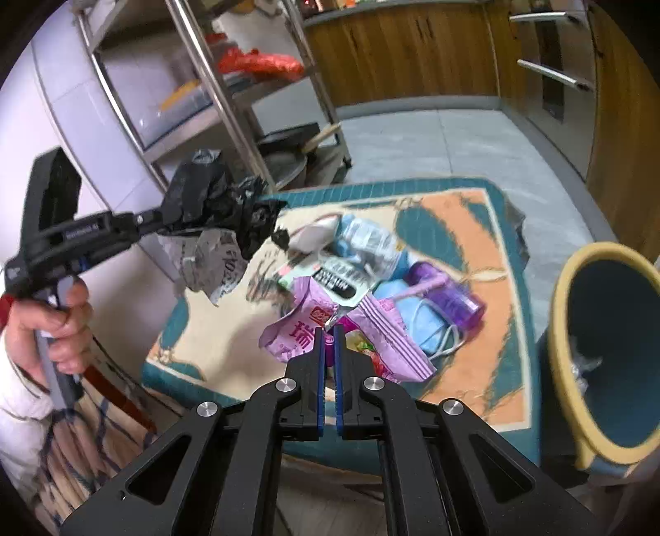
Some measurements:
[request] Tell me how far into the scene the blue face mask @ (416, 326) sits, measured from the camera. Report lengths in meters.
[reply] Approximately 0.215 m.
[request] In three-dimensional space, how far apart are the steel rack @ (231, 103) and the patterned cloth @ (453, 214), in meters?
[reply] Around 0.428 m.
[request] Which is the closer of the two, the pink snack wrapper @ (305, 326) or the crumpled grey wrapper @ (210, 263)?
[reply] The nearer one is the pink snack wrapper.
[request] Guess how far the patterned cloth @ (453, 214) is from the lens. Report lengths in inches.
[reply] Depth: 12.5 in.
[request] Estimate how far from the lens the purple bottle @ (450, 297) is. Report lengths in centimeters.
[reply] Depth: 21.6 cm.
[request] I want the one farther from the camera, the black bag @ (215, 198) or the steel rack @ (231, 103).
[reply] The steel rack is farther.
